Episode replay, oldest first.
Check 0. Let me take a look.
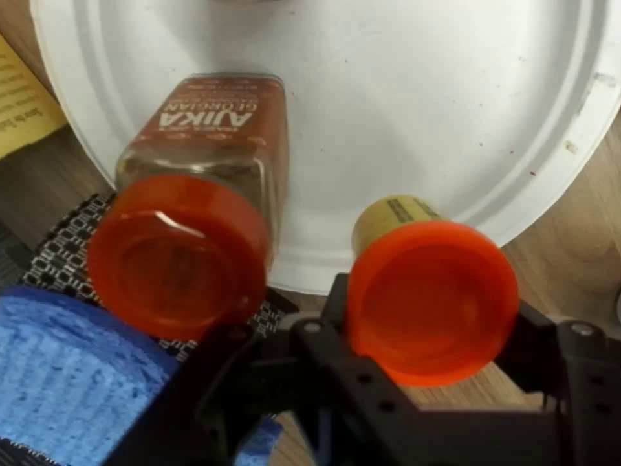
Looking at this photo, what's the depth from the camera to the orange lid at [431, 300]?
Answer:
14.2 cm.
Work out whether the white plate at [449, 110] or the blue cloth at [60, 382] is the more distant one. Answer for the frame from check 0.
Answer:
The white plate.
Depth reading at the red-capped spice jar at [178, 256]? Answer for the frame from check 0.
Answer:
11.5 cm.
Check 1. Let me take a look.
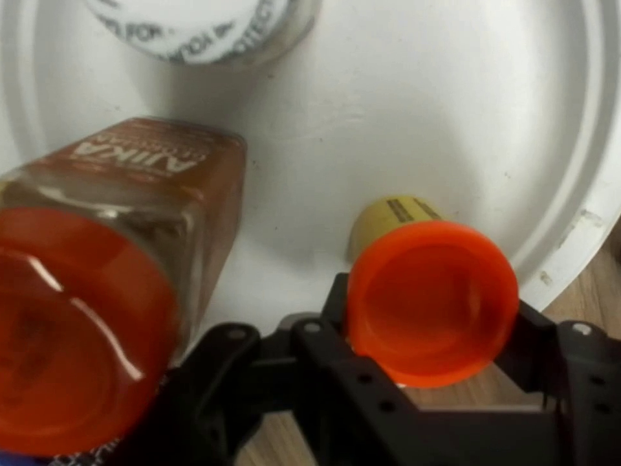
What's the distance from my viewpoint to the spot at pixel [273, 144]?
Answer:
17.2 cm.
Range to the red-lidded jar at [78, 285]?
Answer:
7.6 cm.
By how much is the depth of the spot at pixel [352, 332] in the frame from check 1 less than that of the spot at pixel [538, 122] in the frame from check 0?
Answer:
5.7 cm.
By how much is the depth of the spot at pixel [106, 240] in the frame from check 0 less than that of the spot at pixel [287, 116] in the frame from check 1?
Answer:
5.6 cm.
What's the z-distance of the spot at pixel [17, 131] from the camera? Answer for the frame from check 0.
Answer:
18.0 cm.
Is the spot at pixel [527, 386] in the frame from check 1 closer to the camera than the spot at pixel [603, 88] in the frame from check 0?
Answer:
Yes.
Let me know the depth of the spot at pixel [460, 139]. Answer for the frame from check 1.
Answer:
16.9 cm.
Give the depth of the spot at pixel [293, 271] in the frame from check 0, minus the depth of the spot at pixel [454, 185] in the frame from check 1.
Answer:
4.8 cm.
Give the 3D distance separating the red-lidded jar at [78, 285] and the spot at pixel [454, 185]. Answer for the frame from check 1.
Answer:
13.7 cm.
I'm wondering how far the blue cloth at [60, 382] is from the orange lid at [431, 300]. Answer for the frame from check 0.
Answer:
12.8 cm.
